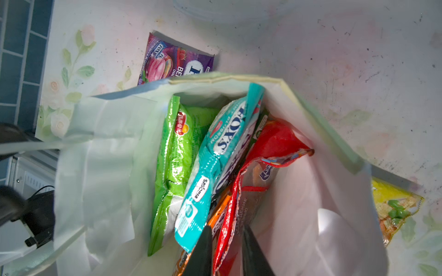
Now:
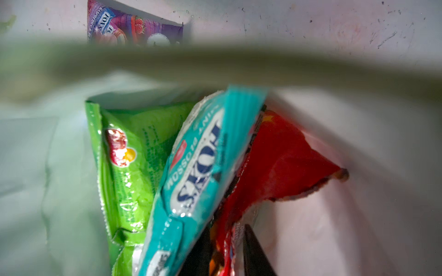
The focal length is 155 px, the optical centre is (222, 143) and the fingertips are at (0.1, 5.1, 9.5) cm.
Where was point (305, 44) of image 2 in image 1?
[306, 75]
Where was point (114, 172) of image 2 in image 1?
[174, 138]
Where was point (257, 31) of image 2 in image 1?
[269, 63]
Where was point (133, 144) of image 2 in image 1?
[188, 122]
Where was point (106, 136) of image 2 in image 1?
[177, 115]
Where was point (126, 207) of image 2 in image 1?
[175, 164]
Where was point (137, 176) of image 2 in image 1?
[186, 143]
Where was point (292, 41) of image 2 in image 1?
[296, 72]
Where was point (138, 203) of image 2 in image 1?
[182, 162]
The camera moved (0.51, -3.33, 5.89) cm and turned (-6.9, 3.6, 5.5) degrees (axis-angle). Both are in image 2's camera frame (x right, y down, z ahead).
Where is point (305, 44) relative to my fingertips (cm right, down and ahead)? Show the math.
Same point in image 1: (306, 75)
Lens distortion: small
Corrected for the turn = (306, 75) rotated by (6.9, -3.6, -5.5) degrees = (291, 46)
Disparity in x = 291 - 305 = -14 px
Pixels from centre = 291 - 222 = 69 px
Depth = (focal length * move right - pixels from centre * move ahead) / disparity = (155 * 0.51 - 69 * 5.89) / (-14) = (79.05 - 406.41) / (-14) = -327.36 / (-14) = 23.4 cm
Right of the camera: about 12.4 cm
Down from the camera: about -13.8 cm
Offset = (right, down, depth) - fingertips = (12.4, -13.8, 23.4) - (0.1, 5.1, 9.5) = (12.3, -18.9, 13.9) cm
Between the fingers? no
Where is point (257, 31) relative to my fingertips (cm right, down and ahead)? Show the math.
Same point in image 1: (269, 63)
Lens distortion: small
Corrected for the turn = (269, 63) rotated by (6.9, -3.6, -5.5) degrees = (252, 35)
Disparity in x = 252 - 257 = -5 px, too small to triangulate
Depth by eye: about 24.0 cm
Right of the camera: about 5.4 cm
Down from the camera: about -16.1 cm
Offset = (right, down, depth) - fingertips = (5.4, -16.1, 24.0) - (0.1, 5.1, 9.5) = (5.3, -21.2, 14.5) cm
Between the fingers? no
